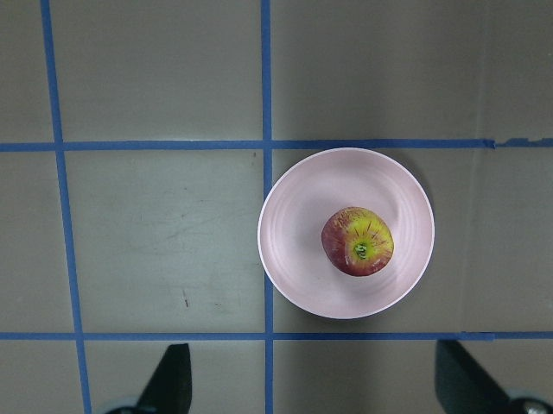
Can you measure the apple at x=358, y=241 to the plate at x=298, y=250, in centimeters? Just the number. 9.5
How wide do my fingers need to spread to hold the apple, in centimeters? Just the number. 6.8
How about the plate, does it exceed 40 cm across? no
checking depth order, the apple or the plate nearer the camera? apple
